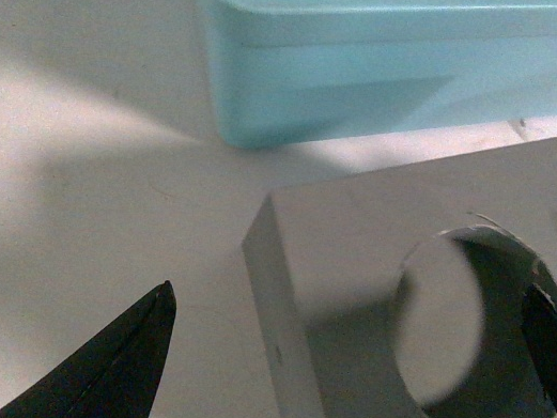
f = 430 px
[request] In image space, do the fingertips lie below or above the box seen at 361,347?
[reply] above
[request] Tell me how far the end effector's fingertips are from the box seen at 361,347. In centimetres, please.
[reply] 1.5 cm
